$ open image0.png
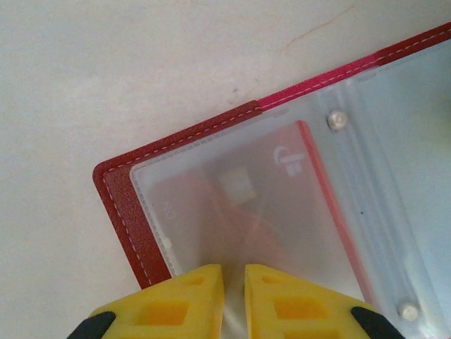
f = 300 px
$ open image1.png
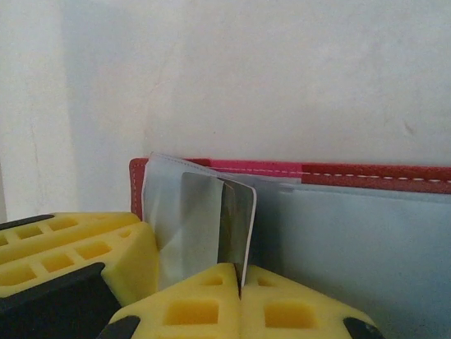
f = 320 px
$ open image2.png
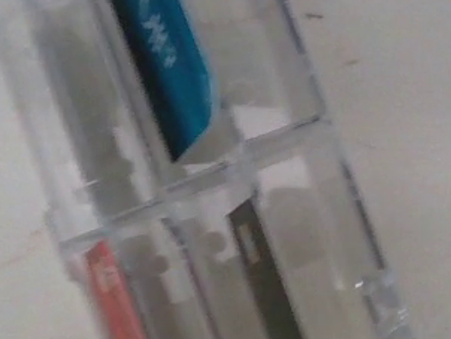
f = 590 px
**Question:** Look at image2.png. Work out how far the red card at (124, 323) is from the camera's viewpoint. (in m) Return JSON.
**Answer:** {"estimate_m": 0.220}

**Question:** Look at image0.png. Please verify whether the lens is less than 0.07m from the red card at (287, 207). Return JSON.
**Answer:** {"estimate": false}

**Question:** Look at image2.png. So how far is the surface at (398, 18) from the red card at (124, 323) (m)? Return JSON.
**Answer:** {"estimate_m": 0.159}

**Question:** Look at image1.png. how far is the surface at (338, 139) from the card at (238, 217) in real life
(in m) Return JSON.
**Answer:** {"estimate_m": 0.038}

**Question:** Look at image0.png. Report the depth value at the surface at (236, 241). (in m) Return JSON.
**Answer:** {"estimate_m": 0.100}

